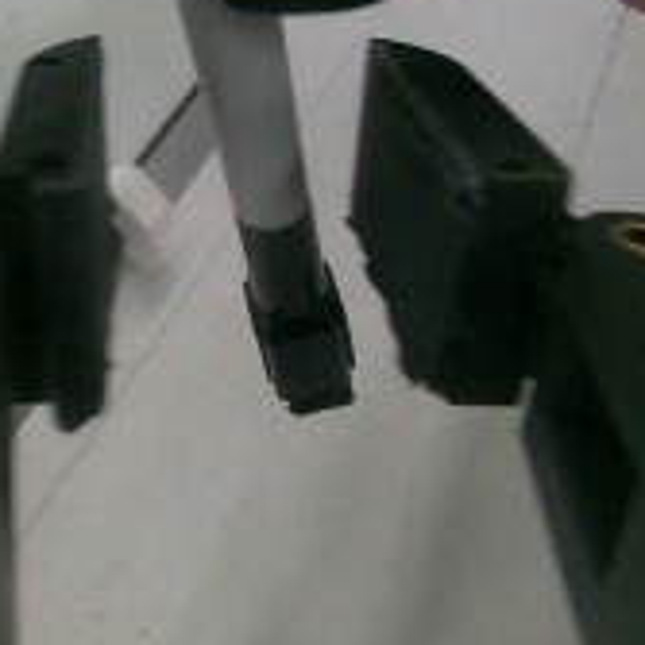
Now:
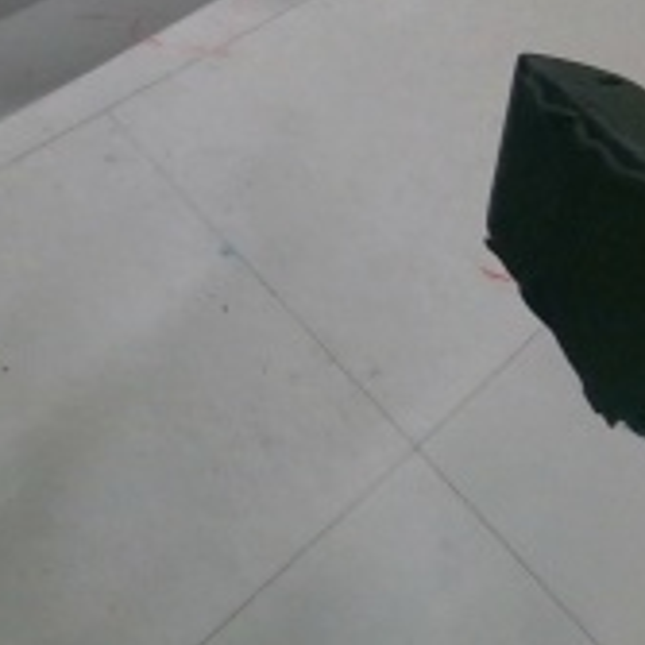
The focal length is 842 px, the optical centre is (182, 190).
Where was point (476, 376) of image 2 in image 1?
out of view
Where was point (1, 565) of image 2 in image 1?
out of view
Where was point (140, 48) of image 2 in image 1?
out of view
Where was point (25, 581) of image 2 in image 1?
out of view
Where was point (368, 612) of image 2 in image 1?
out of view
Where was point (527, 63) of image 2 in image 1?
on the gripper
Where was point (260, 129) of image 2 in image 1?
out of view
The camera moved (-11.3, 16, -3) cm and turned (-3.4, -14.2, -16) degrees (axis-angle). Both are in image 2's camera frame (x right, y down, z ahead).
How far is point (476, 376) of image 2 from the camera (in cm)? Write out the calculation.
Match in image 1: out of view, so can't triangulate
Estimated depth: about 15.7 cm
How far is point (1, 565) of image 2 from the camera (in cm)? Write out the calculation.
Match in image 1: out of view, so can't triangulate
Estimated depth: about 13.2 cm
